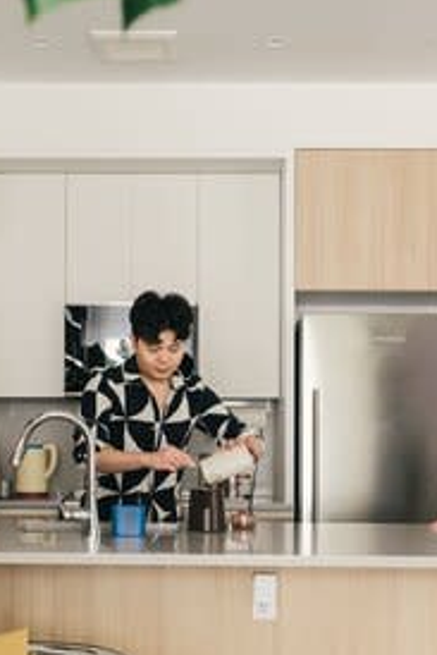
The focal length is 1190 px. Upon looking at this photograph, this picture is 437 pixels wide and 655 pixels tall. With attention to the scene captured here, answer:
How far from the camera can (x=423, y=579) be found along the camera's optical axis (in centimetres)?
288

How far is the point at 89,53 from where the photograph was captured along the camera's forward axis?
15.4 feet

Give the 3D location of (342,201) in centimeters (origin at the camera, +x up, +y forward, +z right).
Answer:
(51, 498, 51)

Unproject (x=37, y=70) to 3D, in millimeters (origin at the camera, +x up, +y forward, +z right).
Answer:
(1031, 4936, -732)

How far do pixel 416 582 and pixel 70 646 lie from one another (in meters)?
0.94

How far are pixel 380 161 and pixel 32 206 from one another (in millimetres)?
1492

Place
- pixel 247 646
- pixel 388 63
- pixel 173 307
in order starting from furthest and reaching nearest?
1. pixel 388 63
2. pixel 173 307
3. pixel 247 646

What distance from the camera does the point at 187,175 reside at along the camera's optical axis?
519 centimetres

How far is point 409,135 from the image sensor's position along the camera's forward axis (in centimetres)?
504

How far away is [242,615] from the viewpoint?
288 cm

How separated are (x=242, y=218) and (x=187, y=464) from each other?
6.50ft

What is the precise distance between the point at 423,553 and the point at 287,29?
2.29 meters

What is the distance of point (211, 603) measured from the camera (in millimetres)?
2894

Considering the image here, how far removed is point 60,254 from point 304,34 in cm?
143

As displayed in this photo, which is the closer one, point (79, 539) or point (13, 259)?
point (79, 539)

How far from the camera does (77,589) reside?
291 cm

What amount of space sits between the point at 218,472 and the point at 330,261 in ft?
6.71

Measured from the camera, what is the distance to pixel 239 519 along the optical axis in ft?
10.7

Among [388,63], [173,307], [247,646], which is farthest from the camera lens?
[388,63]

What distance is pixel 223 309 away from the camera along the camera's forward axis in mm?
5125

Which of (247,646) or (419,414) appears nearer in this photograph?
(247,646)

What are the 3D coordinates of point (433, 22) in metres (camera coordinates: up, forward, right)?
(1.08, 4.34, 0.76)
